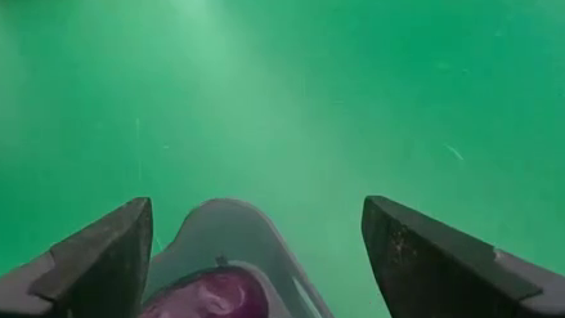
Robot, how far are your fingertips from the purple eggplant? Answer in mm. Leave out the unit.
123
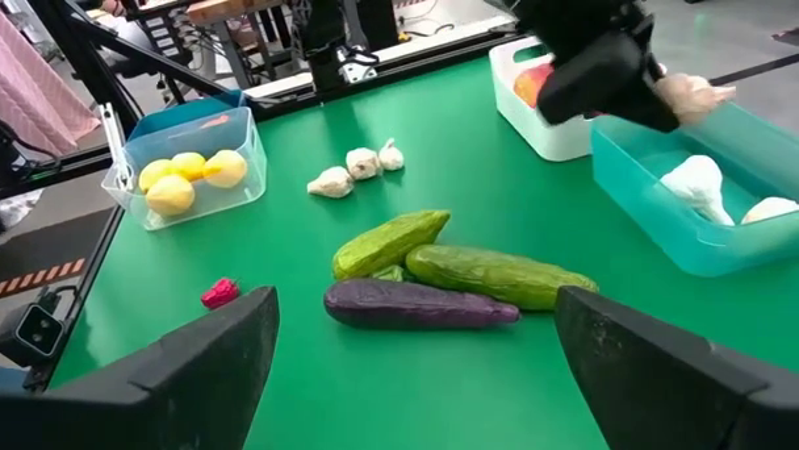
Robot, how far are your fingertips from the purple eggplant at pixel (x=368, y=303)? Answer in mm. Leave out the unit.
269
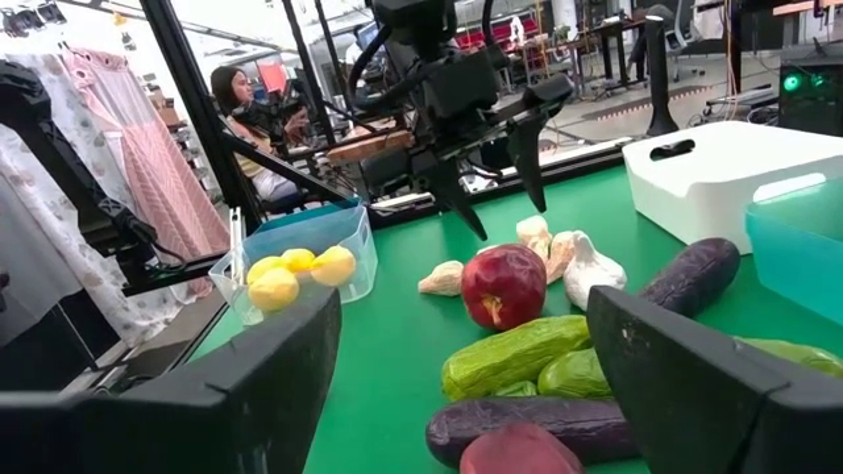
Robot, how far are your fingertips from the red apple at pixel (x=505, y=274)? Answer in mm. Leave out the unit.
275
